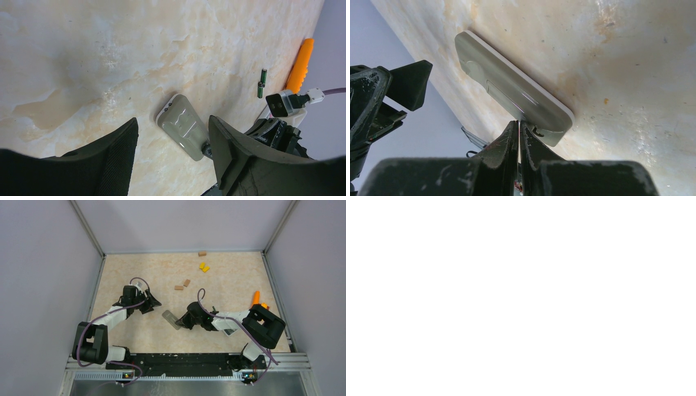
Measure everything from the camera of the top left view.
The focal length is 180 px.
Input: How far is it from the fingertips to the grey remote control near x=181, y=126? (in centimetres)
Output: 7.7 cm
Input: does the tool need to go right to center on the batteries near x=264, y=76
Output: yes
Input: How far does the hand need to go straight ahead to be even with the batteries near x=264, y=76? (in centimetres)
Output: 21.4 cm
